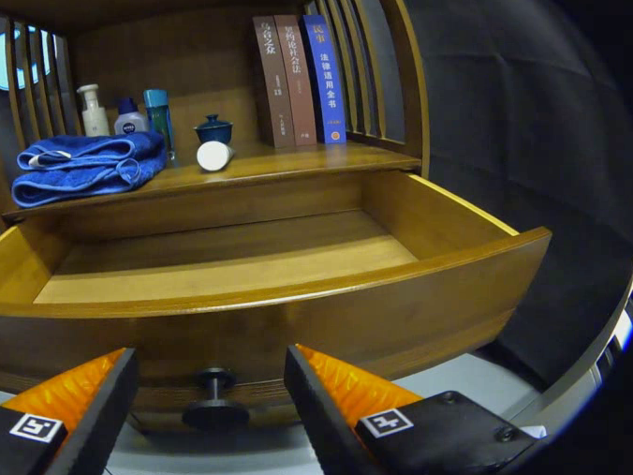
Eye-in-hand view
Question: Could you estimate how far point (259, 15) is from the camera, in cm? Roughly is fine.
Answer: 49 centimetres.

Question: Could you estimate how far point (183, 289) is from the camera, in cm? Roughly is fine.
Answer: 31 centimetres.

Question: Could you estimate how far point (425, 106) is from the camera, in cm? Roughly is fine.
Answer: 33 centimetres.

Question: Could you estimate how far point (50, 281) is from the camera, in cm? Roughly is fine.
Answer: 29 centimetres.

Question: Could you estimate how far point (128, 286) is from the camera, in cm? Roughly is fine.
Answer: 30 centimetres.

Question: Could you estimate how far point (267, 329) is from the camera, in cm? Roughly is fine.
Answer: 13 centimetres.

